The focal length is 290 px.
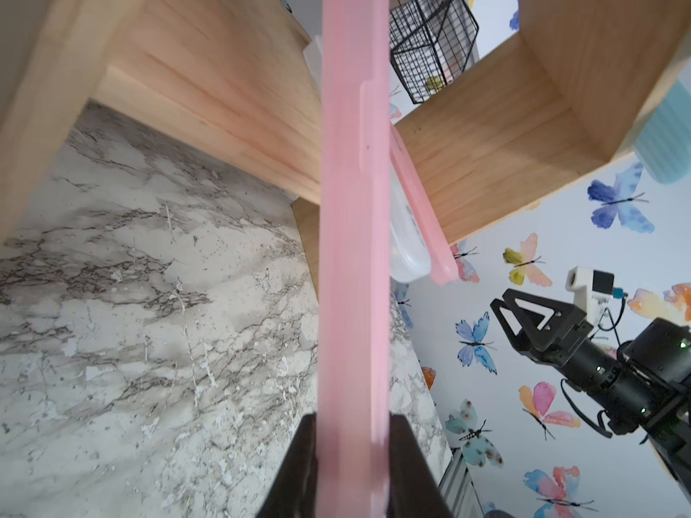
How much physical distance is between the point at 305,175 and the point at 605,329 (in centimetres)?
74.6

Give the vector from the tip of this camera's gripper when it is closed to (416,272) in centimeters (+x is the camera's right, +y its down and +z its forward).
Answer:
(5.1, -4.2, 11.9)

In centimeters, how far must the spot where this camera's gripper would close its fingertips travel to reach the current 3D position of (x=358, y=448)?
2.2

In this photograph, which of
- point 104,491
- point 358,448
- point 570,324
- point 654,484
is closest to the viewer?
point 358,448

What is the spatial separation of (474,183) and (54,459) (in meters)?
0.464

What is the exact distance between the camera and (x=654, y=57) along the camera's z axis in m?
0.184

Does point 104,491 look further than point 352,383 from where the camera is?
Yes

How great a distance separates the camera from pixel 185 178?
1.223 ft

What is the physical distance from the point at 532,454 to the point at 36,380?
2.827ft

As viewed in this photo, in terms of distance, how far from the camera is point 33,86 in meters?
0.084

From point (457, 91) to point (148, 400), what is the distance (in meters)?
0.490

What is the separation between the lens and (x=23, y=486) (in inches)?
6.87

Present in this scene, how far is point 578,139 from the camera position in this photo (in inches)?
12.93

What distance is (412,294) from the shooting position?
33.14 inches

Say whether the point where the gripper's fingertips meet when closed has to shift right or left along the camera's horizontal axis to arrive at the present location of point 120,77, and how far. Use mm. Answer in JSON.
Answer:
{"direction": "left", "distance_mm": 69}

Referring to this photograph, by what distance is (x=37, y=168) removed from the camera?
0.343ft

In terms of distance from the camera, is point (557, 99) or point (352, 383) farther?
point (557, 99)

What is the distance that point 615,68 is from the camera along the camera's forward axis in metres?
0.223

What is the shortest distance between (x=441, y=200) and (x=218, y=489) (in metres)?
0.396

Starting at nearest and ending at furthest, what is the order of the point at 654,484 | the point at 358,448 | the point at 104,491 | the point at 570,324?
the point at 358,448, the point at 104,491, the point at 570,324, the point at 654,484

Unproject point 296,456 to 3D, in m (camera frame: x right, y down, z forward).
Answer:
(-0.012, 0.047, 0.073)

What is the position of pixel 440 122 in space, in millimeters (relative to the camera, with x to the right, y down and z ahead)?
(137, -183, 418)

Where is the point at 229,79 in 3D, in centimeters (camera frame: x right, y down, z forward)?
(-5.4, -7.8, 13.8)

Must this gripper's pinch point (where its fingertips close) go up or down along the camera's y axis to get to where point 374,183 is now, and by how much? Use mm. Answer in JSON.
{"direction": "up", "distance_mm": 71}

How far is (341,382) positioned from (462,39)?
22.83 inches

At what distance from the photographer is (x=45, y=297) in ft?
0.718

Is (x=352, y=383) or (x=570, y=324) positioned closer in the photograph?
(x=352, y=383)
